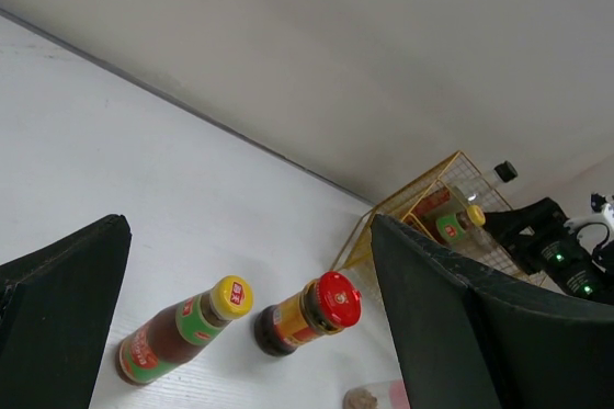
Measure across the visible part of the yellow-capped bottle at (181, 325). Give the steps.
Physical span ≈ 4.6 cm
Edges: (171, 306), (197, 353)
Span in pixels = √((197 - 171)² + (353 - 306)²) = 54 px
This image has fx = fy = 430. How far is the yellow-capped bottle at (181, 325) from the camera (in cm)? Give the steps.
Depth = focal length × physical span / span in pixels = 430 × 4.6 / 54 = 36.6 cm
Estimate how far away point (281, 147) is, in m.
0.830
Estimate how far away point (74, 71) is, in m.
0.611
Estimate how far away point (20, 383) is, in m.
0.082
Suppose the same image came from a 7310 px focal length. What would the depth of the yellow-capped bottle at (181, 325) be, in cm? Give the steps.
Depth = focal length × physical span / span in pixels = 7310 × 4.6 / 54 = 622.7 cm
